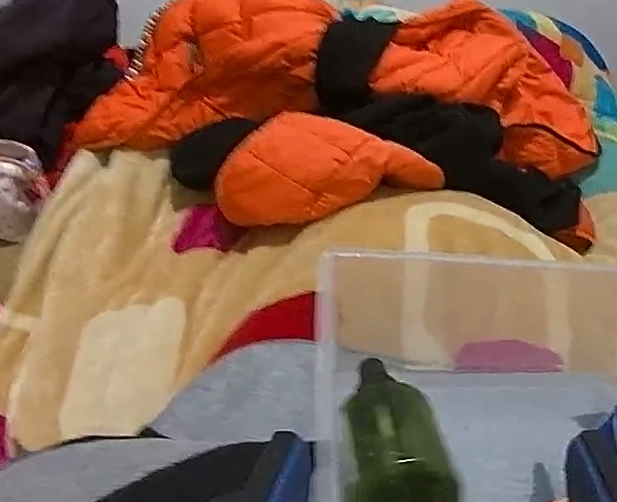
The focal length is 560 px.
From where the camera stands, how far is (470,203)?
1.643 feet

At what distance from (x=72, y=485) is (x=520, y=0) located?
5.981 ft

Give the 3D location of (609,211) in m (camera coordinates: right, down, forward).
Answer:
(0.388, -0.058, 0.653)

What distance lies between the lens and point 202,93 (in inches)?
25.92

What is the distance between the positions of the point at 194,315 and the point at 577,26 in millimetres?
1736

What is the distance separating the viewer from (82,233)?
22.84 inches

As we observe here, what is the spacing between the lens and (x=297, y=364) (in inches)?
13.67

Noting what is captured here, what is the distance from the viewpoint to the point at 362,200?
0.50 metres

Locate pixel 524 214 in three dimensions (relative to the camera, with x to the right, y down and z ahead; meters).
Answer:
(0.232, -0.043, 0.573)

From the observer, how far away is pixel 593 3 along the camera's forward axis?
5.197 ft

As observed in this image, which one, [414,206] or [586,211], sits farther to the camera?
[586,211]

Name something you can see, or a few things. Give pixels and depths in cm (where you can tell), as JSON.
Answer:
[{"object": "clear plastic bin", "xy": [333, 370]}, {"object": "orange jacket", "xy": [304, 79], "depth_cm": 64.8}, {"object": "small dark green bottle", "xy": [397, 475], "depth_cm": 17.8}]

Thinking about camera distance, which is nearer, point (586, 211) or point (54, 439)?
point (54, 439)

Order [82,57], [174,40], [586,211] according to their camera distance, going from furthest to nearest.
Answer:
[82,57]
[174,40]
[586,211]

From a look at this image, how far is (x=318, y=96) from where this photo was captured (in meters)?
0.66

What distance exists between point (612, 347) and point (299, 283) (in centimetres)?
23.7

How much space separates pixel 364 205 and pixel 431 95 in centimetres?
14.6

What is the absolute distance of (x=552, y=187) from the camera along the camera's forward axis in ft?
1.97
